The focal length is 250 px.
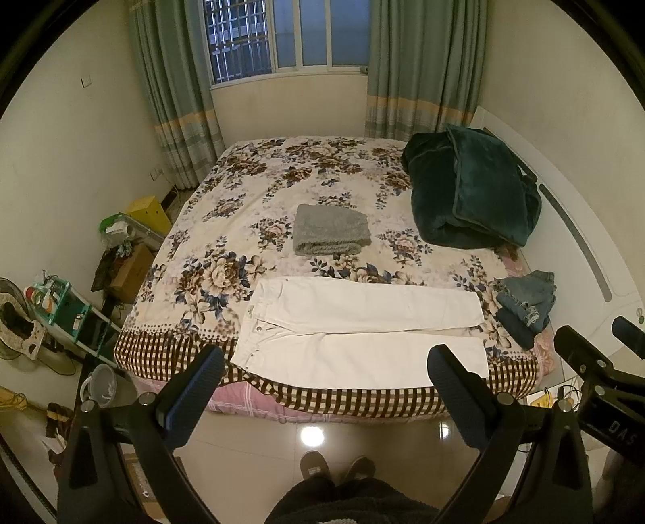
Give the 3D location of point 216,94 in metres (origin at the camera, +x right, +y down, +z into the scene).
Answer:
(-0.929, -1.514, 1.530)

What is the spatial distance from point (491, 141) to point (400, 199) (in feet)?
2.010

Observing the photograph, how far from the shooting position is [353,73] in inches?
55.35

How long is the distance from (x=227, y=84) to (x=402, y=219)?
1.810 meters

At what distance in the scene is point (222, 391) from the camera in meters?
0.677

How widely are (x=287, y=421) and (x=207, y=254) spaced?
757mm

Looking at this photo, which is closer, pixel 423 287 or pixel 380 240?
pixel 423 287

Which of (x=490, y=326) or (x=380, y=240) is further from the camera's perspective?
(x=380, y=240)

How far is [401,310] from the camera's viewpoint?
818mm

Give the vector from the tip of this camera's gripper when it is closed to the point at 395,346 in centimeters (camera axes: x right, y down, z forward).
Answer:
(22.5, 20.1, 61.2)

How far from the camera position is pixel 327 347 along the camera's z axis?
2.438ft

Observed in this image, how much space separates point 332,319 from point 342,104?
5.565 ft

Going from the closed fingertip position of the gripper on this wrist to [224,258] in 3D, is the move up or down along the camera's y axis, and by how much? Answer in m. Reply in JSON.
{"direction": "up", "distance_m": 0.096}

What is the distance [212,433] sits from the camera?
94.5cm

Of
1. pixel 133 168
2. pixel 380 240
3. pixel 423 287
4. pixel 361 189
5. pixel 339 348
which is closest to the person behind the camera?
pixel 339 348

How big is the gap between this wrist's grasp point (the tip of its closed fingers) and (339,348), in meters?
0.647

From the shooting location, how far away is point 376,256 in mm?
978

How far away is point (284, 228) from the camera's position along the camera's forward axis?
1.075 m

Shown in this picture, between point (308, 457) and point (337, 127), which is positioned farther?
point (337, 127)

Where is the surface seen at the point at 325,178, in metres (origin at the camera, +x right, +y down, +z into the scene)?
(0.002, -0.522, 1.300)

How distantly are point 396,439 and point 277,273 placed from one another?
933 mm

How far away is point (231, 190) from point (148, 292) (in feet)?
2.406

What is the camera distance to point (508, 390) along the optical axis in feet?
1.972

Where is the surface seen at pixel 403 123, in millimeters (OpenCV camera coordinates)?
(623, -1192, 1635)

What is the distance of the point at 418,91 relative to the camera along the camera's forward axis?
1393mm

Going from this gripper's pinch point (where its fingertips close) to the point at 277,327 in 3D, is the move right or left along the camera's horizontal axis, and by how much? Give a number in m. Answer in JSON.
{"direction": "left", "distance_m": 0.158}

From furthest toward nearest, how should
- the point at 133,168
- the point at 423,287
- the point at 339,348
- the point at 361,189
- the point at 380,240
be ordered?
the point at 133,168 > the point at 361,189 > the point at 380,240 > the point at 423,287 > the point at 339,348
